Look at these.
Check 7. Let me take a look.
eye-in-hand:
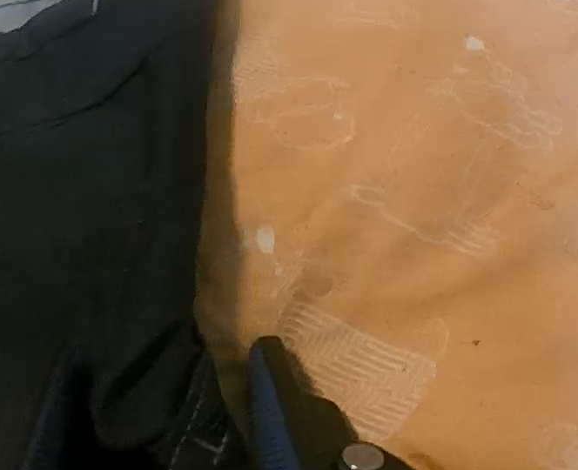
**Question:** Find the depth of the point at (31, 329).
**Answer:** 11.3 cm

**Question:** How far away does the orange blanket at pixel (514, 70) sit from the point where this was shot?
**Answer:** 11.8 cm

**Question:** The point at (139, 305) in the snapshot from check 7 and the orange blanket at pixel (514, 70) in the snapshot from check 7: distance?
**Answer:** 10.5 cm

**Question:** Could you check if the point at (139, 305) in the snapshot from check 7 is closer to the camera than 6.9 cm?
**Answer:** no

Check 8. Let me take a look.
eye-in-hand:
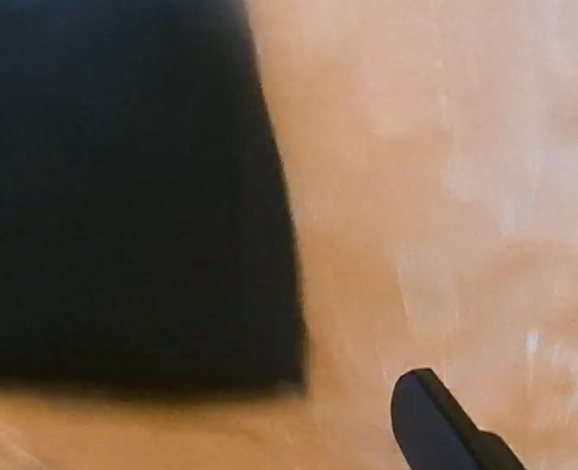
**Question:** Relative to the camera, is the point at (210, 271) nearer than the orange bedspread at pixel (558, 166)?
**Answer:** yes

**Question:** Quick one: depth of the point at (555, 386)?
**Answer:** 16.7 cm

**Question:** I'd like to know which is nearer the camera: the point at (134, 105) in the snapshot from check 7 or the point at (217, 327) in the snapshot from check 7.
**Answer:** the point at (217, 327) in the snapshot from check 7

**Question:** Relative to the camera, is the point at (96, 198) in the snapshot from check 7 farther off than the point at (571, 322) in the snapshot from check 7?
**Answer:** yes

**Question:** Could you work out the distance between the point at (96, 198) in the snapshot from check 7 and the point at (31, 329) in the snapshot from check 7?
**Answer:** 3.8 cm

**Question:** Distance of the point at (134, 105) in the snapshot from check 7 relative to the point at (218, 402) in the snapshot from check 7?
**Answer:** 8.5 cm

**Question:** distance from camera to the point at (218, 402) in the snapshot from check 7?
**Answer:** 10.2 cm

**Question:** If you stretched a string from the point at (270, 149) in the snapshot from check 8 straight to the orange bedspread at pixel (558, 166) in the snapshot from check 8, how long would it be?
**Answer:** 13.8 cm

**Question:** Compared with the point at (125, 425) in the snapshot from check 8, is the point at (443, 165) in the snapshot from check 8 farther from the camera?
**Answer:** yes

